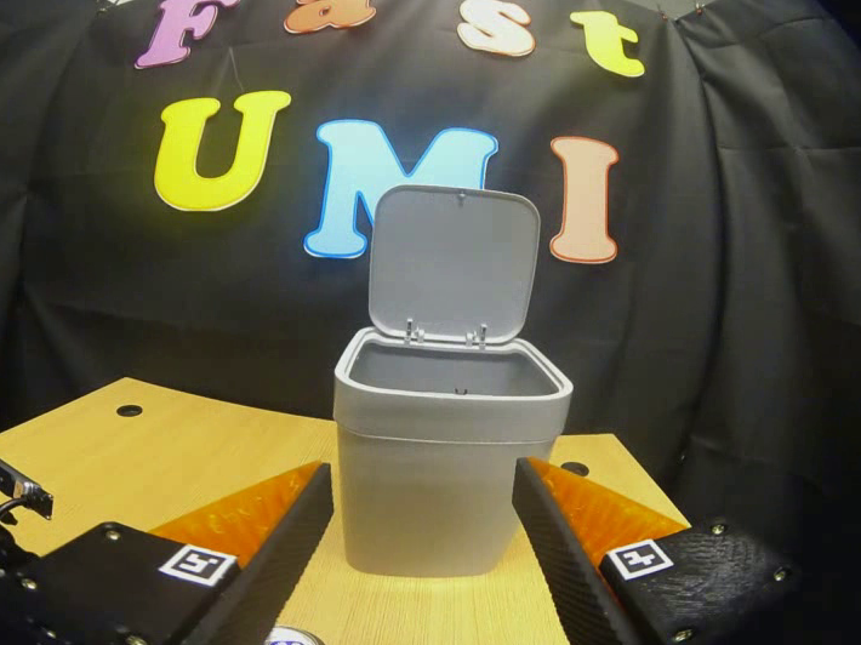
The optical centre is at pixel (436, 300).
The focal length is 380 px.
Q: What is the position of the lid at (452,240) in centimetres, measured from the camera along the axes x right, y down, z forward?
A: (2.8, -7.6, 42.9)
